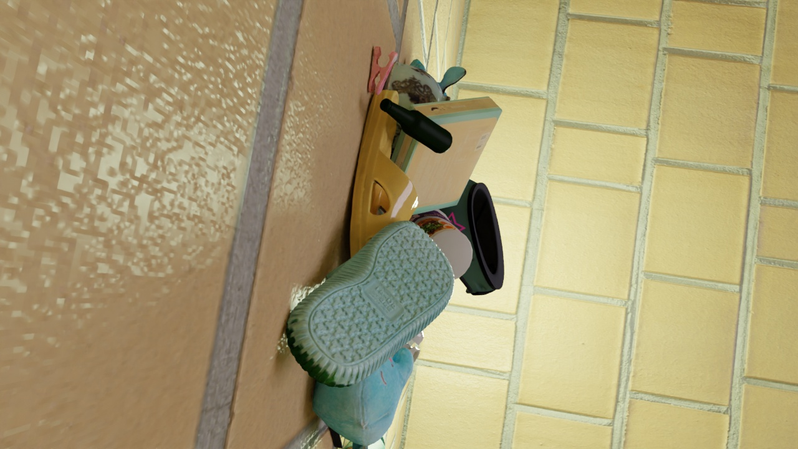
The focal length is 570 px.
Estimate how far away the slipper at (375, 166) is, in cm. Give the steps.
Edges: (375, 94), (363, 246)
Actual size parallel to the image plane ~ 19.4 cm
Size in the image = sqrt((375 - 363)**2 + (246 - 94)**2) = 152 px
Depth = focal length * actual size / size in the image = 570 * 19.4 / 152 = 72.8 cm
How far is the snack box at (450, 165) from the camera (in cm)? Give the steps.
Edges: (469, 99), (413, 212)
Actual size parallel to the image plane ~ 18.8 cm
Size in the image = sqrt((469 - 413)**2 + (212 - 99)**2) = 126 px
Depth = focal length * actual size / size in the image = 570 * 18.8 / 126 = 85.0 cm
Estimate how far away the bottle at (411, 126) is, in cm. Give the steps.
Edges: (380, 101), (450, 147)
Actual size parallel to the image plane ~ 10.3 cm
Size in the image = sqrt((450 - 380)**2 + (147 - 101)**2) = 84 px
Depth = focal length * actual size / size in the image = 570 * 10.3 / 84 = 69.9 cm
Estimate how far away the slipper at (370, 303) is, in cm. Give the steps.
Edges: (303, 369), (441, 249)
Actual size parallel to the image plane ~ 18.9 cm
Size in the image = sqrt((441 - 303)**2 + (369 - 249)**2) = 183 px
Depth = focal length * actual size / size in the image = 570 * 18.9 / 183 = 58.9 cm
